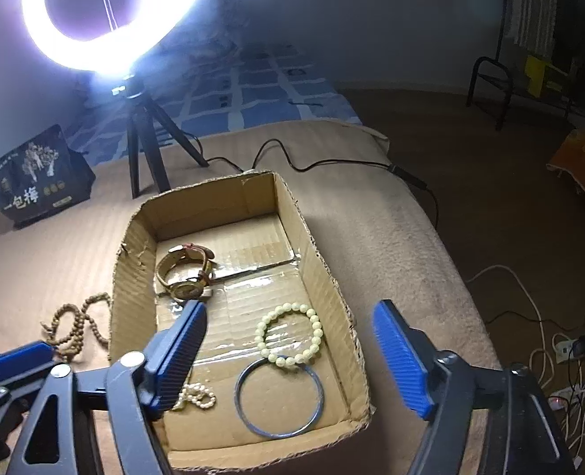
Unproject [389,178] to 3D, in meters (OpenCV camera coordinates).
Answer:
(0.143, -0.086, 0.378)

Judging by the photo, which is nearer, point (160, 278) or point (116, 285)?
point (116, 285)

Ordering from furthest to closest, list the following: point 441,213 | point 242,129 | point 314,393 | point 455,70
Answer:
point 455,70 > point 441,213 > point 242,129 > point 314,393

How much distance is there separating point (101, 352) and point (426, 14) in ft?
6.407

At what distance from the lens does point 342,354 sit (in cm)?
18.8

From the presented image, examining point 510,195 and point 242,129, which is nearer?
point 242,129

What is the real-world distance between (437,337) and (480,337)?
5.6 centimetres

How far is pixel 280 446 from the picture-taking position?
0.151m

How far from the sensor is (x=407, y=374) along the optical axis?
75 mm

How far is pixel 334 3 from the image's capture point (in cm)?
106.9

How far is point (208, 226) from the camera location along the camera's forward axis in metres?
0.317

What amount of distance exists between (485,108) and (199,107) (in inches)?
67.04

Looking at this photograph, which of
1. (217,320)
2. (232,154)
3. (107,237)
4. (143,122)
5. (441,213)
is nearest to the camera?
(217,320)

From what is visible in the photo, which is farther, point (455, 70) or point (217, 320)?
point (455, 70)

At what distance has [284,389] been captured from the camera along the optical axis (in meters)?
0.197

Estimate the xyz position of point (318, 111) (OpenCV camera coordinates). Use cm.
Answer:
(5.6, -27.2, 54.8)

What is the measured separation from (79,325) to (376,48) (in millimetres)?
1774

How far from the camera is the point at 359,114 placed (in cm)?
123.5

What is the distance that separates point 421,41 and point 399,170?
1.510 m

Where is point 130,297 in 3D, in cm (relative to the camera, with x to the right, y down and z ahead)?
(-15.0, 5.7, 21.8)

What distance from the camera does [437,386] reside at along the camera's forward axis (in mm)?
64

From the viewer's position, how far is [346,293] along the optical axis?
0.850 ft

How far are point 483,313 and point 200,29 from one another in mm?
1262
